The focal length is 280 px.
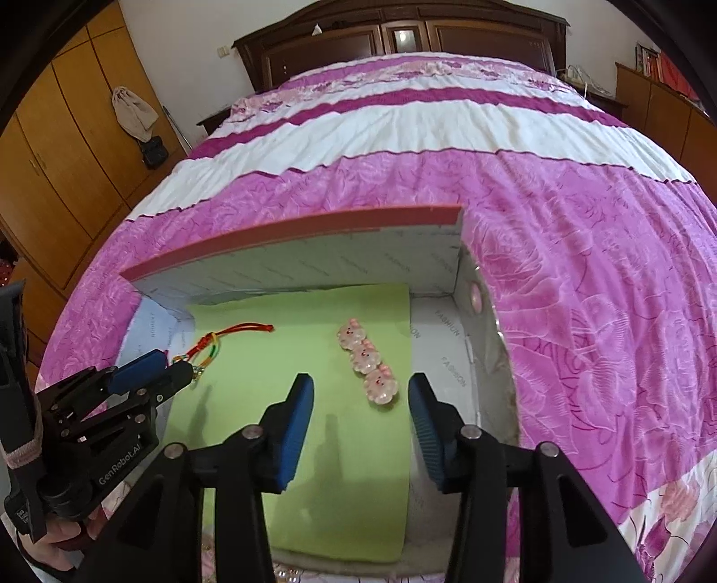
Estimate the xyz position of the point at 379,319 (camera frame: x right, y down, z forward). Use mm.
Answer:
(14, 5, 181)

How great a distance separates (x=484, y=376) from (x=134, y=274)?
268 millimetres

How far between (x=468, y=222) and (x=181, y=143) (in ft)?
8.199

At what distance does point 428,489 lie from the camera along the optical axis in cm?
12.2

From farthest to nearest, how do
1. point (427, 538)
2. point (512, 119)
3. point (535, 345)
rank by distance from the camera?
point (512, 119)
point (535, 345)
point (427, 538)

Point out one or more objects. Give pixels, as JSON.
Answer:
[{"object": "pink bead bracelet", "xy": [368, 359]}]

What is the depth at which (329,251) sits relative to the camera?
149mm

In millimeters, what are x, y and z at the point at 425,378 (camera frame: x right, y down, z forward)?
(28, 28, 110)

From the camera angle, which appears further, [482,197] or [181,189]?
[181,189]

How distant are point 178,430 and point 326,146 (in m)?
0.424

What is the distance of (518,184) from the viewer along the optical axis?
0.789 feet

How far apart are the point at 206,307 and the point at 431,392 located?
0.197 m

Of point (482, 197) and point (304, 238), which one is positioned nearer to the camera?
point (304, 238)

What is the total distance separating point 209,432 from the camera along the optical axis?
6.63 inches

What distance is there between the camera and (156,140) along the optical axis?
1.343 meters

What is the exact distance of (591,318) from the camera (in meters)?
0.143

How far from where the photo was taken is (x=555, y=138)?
31.2cm

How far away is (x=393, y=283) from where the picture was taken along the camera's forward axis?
0.568ft
